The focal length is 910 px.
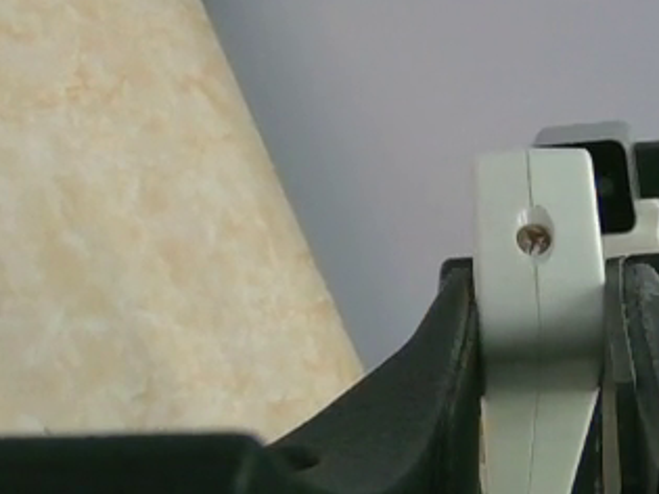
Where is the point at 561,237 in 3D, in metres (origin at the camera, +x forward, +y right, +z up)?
(0.127, 0.033, 0.001)

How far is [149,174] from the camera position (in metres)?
0.75

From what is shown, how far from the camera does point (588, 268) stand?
12.5 centimetres

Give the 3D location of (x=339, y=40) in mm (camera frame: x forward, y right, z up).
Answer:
(952, 13, 214)

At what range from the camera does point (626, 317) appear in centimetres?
12.4

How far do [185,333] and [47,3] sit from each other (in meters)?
0.27

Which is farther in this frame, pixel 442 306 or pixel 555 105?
pixel 555 105

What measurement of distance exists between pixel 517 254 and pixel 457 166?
31.08 inches

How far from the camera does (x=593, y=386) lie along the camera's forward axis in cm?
13.1

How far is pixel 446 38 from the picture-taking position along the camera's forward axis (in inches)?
35.41

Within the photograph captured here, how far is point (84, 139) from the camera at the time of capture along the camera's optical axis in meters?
0.71

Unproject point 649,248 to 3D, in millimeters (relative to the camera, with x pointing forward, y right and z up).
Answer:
(352, 129, -1)

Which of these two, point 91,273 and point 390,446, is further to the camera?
point 91,273

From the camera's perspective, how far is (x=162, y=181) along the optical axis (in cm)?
76.2

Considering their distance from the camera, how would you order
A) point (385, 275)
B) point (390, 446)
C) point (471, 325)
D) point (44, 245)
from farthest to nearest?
1. point (385, 275)
2. point (44, 245)
3. point (471, 325)
4. point (390, 446)

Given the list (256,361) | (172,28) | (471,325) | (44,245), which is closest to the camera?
(471,325)

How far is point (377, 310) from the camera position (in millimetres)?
939

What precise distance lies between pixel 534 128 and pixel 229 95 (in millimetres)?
297

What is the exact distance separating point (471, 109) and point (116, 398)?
1.454ft

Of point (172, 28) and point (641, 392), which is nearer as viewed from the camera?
point (641, 392)

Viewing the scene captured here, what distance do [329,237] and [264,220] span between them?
0.10 metres

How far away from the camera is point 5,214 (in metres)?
0.62

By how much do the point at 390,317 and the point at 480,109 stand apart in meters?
0.23
